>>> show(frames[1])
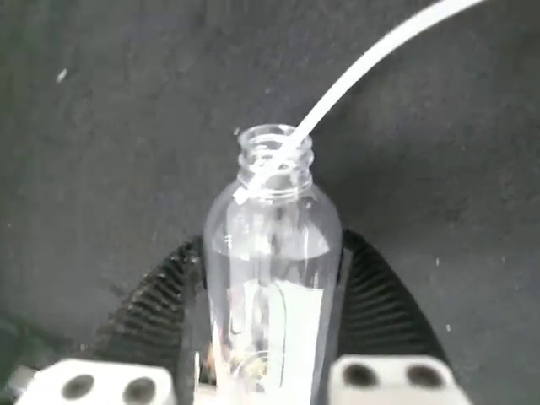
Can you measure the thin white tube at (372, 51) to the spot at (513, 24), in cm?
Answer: 3.6 cm.
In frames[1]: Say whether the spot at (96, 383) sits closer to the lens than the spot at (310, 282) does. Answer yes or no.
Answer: Yes.
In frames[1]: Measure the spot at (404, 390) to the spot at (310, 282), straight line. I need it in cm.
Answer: 5.0 cm.
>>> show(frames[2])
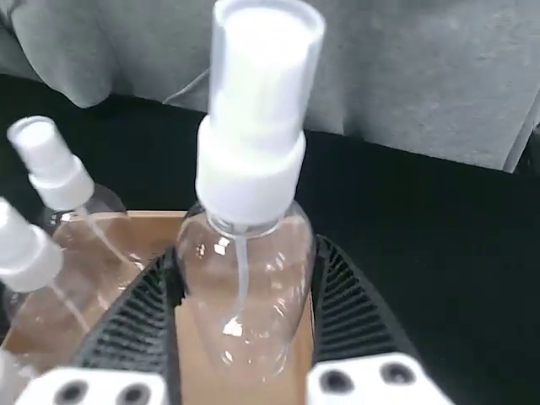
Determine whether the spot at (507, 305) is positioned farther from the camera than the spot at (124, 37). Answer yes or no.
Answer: No.
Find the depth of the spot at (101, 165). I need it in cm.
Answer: 34.8 cm.
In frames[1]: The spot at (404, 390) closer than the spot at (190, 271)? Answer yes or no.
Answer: Yes.
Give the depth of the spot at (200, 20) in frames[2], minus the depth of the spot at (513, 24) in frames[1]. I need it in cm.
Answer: 20.6 cm.
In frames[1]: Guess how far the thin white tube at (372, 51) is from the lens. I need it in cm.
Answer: 10.7 cm.
